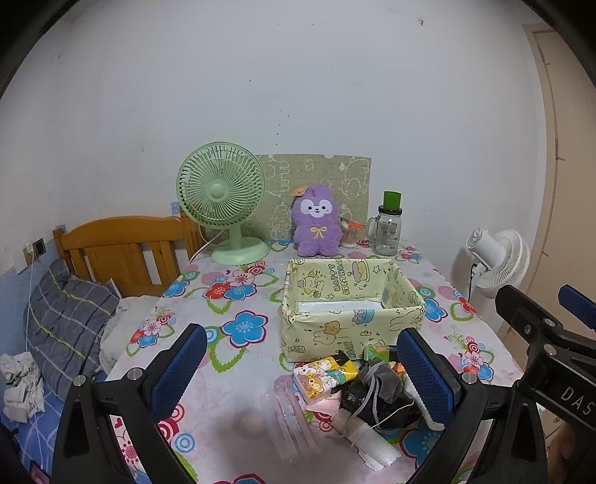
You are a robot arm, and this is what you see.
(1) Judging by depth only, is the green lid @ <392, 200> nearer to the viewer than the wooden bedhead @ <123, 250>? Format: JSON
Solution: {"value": true}
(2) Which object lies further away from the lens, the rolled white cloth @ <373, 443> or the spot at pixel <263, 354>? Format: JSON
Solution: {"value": "spot at pixel <263, 354>"}
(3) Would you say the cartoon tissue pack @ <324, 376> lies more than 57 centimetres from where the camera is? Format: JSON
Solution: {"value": false}
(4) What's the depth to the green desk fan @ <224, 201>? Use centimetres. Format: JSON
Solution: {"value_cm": 48.6}
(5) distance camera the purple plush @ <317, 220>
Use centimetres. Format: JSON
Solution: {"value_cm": 62.8}
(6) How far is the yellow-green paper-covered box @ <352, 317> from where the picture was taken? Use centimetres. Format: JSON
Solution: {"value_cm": 26.8}
